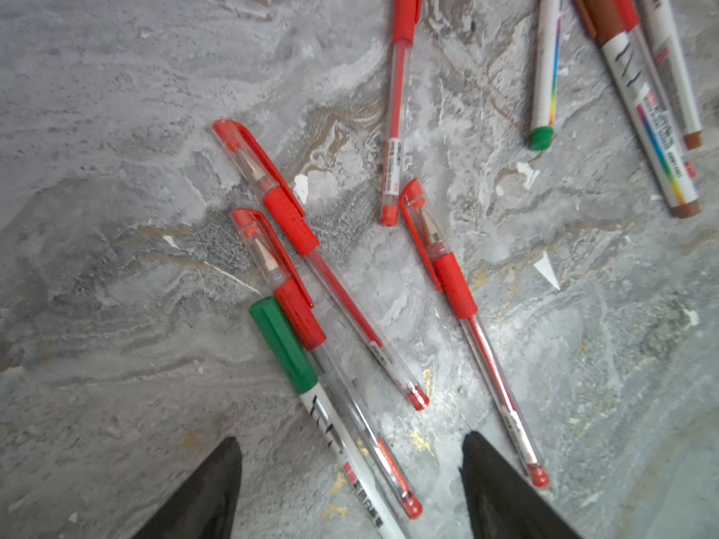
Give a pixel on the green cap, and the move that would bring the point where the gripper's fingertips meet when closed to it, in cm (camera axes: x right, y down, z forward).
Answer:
(284, 345), offset (-2.9, -2.3, 3.0)

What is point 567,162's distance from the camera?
0.549ft

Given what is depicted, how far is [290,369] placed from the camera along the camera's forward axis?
124 mm

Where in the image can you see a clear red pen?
(377, 448)

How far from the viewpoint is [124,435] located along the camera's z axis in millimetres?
120

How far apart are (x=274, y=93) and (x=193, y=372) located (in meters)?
0.123

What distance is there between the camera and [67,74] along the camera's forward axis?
0.415 ft

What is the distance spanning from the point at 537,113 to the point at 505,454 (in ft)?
0.527

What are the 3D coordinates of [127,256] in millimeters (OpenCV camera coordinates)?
(-98, -5, 125)

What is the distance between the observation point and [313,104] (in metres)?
0.144

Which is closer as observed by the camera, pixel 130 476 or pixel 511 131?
pixel 130 476

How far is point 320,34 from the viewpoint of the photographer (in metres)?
0.148

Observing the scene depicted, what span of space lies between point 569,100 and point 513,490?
0.613ft

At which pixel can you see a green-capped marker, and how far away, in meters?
(334, 434), 0.127 meters

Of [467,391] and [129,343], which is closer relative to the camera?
[129,343]

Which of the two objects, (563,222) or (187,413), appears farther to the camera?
(563,222)

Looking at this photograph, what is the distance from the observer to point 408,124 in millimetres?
153

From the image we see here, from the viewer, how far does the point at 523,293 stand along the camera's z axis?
156mm

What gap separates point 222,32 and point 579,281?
0.211 m

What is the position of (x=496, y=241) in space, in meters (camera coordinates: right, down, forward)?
(0.069, -0.013, 0.156)
